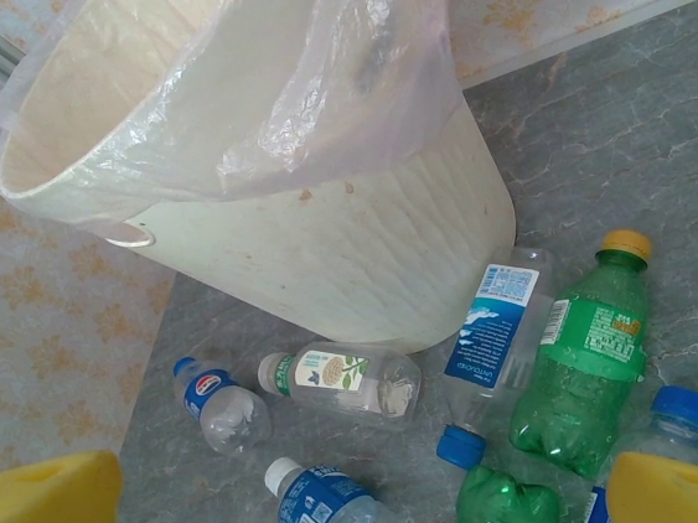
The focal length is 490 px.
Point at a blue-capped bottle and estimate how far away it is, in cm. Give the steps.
Location: (231, 414)
Edges: (195, 418), (241, 386)
Span in pixels = √((241 − 195)² + (418 − 386)²) = 56 px
Actual span ≈ 5.4 cm
Depth = focal length × actual span / span in pixels = 490 × 5.4 / 56 = 47.2 cm
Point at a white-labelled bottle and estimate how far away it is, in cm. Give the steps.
Location: (361, 383)
Edges: (331, 413), (347, 343)
Span in pixels = √((347 − 331)² + (413 − 343)²) = 72 px
Actual span ≈ 5.7 cm
Depth = focal length × actual span / span in pixels = 490 × 5.7 / 72 = 38.8 cm
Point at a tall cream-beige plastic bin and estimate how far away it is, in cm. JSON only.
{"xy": [372, 257], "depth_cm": 29.8}
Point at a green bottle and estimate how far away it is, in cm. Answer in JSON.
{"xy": [591, 356], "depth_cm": 28.6}
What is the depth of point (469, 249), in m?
0.349
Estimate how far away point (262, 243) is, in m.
0.259
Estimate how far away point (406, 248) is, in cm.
30.7
